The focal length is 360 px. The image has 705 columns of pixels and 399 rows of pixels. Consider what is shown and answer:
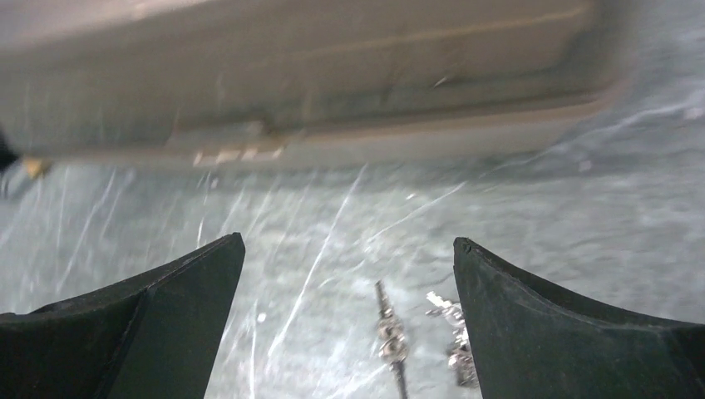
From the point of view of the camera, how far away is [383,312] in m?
0.29

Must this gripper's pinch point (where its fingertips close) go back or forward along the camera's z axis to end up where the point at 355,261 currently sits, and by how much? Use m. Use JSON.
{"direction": "forward", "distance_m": 0.155}

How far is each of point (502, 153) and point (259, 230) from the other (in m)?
0.22

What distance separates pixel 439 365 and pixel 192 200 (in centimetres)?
28.3

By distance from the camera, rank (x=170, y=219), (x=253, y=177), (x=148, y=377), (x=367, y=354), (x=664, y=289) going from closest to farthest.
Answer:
1. (x=148, y=377)
2. (x=664, y=289)
3. (x=367, y=354)
4. (x=253, y=177)
5. (x=170, y=219)

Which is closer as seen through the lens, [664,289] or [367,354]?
[664,289]

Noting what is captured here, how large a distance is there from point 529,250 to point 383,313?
0.12 metres

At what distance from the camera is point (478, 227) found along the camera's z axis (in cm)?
27.7

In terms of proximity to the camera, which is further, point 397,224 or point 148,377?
point 397,224

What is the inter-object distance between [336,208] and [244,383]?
6.96 inches

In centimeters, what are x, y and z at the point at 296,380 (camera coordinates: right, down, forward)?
(-5.3, 15.5, 30.5)

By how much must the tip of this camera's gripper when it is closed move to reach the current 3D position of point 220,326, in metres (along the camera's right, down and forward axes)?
(-0.043, 0.027, -0.022)

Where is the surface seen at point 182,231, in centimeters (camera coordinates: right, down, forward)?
(-18.2, 3.5, 37.1)

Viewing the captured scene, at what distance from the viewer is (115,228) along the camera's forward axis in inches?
15.90

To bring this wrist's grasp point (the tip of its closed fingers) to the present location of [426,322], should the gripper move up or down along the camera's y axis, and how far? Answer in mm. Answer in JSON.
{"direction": "down", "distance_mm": 77}

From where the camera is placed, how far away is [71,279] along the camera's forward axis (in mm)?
413

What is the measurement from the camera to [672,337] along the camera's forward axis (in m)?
0.04

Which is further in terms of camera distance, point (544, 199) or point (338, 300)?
point (338, 300)

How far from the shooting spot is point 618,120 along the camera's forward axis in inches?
10.14

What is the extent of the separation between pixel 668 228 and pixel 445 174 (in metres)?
0.15

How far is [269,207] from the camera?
0.34 metres

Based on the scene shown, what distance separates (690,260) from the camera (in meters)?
0.23

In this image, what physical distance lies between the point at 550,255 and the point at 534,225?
0.078ft

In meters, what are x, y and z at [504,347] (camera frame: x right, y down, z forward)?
(0.039, 0.040, 0.095)

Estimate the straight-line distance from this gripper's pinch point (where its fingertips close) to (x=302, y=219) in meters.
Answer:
0.18

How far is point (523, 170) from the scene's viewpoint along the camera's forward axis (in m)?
0.27

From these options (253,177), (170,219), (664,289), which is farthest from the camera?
(170,219)
